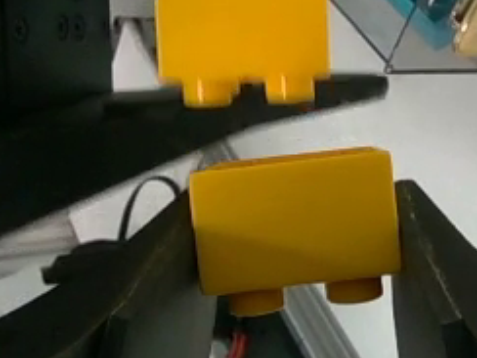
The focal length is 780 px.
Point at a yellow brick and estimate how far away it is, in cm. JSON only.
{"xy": [292, 229], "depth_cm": 11.8}
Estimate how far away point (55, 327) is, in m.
0.081
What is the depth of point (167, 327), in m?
0.097
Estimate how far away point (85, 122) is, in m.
0.161
